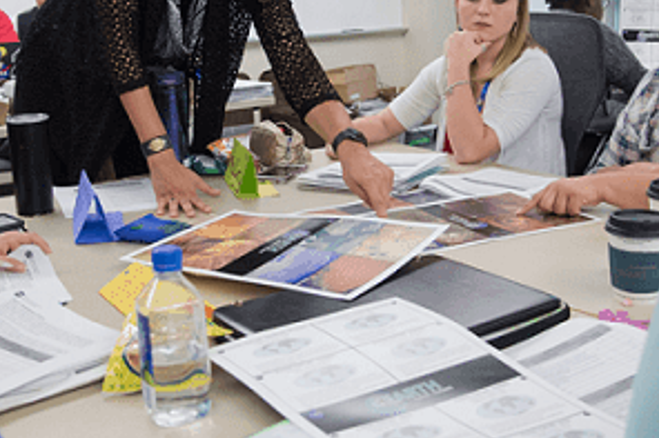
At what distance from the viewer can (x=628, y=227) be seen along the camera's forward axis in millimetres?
1109

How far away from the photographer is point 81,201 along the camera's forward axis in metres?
1.47

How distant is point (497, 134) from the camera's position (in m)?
2.19

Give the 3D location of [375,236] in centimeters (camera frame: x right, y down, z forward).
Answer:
(7, 3, 134)

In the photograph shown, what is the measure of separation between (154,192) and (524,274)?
0.79 meters

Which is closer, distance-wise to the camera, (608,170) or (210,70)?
(608,170)

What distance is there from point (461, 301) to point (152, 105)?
94 centimetres

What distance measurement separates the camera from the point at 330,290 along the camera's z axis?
1.14 m

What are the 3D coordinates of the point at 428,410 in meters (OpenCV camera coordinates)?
(0.09, 0.17, 0.82)

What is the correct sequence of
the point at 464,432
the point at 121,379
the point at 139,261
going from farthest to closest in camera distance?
1. the point at 139,261
2. the point at 121,379
3. the point at 464,432

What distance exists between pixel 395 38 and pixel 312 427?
522 cm

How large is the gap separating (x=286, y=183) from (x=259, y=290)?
72 centimetres

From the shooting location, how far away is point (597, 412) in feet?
2.69

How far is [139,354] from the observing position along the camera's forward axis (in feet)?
3.12

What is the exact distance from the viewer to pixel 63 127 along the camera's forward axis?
77.6 inches

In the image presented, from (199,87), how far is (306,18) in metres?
3.45

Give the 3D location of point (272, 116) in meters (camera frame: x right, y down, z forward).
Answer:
(-0.30, -0.55, 4.59)

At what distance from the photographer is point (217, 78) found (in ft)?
6.68

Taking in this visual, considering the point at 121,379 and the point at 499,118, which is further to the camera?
the point at 499,118

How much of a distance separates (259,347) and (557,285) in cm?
48

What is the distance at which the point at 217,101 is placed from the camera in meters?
2.07

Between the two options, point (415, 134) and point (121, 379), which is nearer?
point (121, 379)

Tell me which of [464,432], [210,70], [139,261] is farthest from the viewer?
[210,70]
